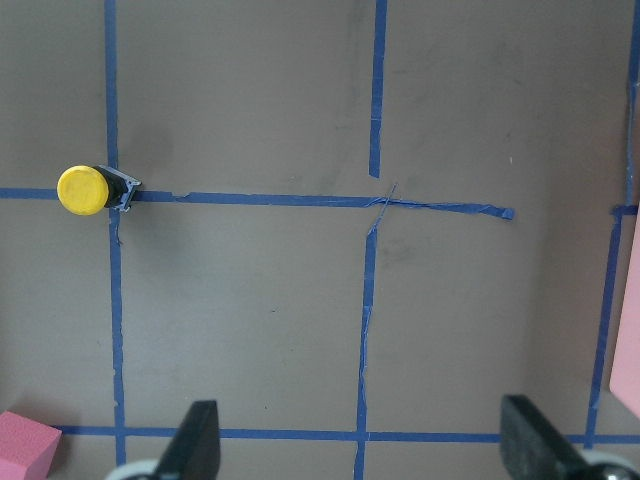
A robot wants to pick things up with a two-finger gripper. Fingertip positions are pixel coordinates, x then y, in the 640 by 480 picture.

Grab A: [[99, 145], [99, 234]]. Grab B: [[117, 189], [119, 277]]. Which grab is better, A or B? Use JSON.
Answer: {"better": "A", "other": "finger_hits_object"}

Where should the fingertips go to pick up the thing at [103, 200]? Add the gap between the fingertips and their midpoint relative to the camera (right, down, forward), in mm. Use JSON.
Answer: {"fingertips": [[94, 155], [102, 225]], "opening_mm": 59, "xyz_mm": [-186, -43, 388]}

